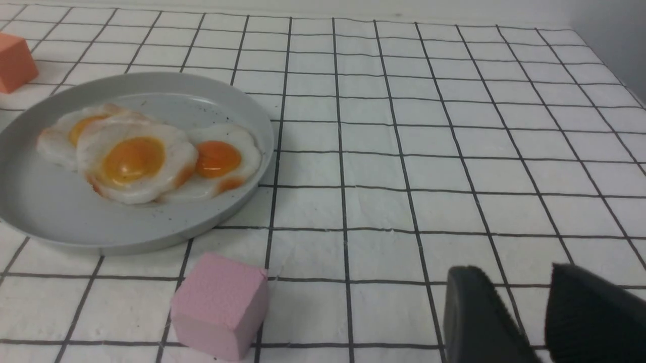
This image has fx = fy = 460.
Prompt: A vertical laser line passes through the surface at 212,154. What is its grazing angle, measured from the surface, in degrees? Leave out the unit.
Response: 85

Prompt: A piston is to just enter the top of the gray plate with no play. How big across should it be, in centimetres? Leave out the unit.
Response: 18.0

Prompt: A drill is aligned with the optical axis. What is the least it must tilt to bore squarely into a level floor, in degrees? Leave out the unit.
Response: 47

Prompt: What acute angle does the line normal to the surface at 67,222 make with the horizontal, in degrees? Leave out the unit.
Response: 87

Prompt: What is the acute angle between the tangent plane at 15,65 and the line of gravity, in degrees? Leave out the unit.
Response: 1

